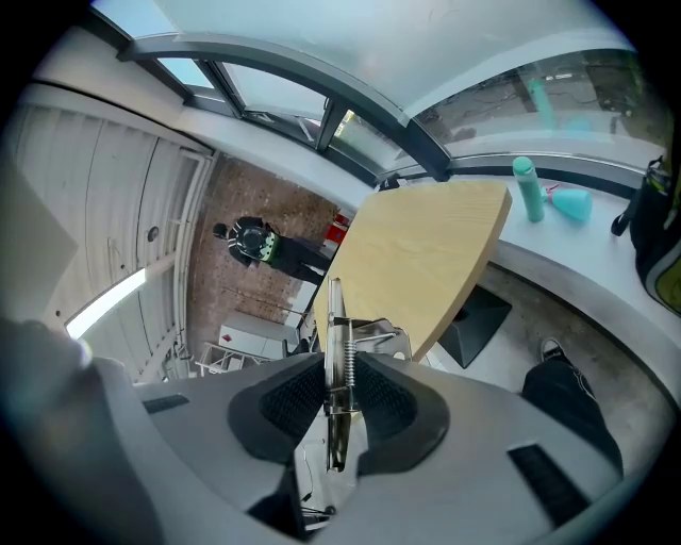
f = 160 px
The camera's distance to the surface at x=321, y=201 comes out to 268cm.
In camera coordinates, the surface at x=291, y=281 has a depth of 312cm.
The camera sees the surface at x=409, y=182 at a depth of 108cm.
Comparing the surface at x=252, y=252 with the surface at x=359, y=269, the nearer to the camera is the surface at x=359, y=269.
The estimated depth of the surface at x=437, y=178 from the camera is 77cm.
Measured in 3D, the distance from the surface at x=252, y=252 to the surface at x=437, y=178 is 177cm.
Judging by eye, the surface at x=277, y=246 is 171cm from the camera.
